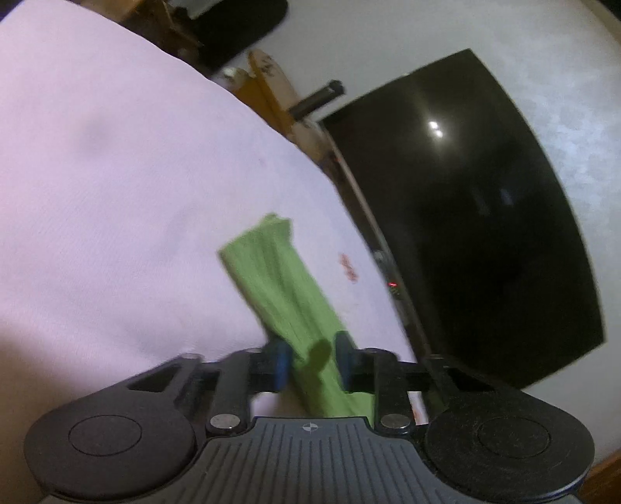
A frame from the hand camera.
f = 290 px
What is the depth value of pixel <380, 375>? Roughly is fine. 0.09 meters
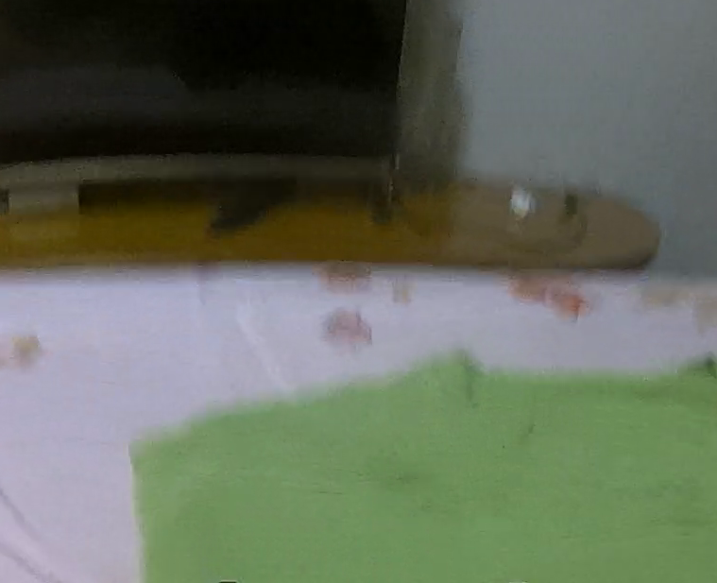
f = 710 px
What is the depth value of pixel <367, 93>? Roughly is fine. 0.80 meters
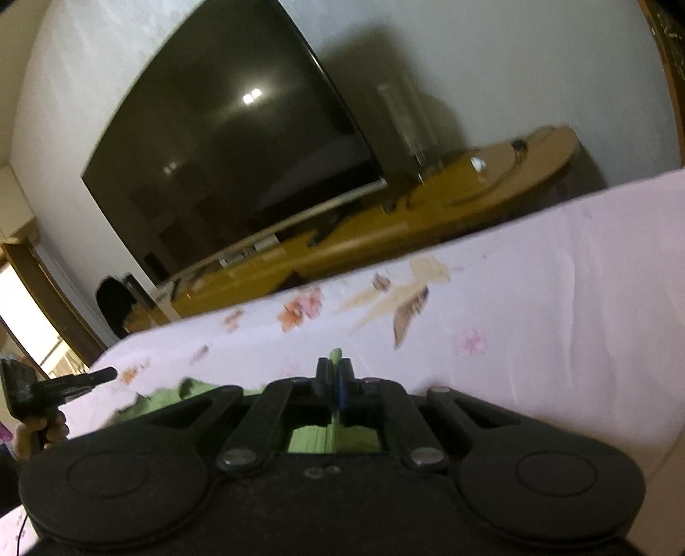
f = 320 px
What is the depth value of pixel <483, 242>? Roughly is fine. 0.29 meters
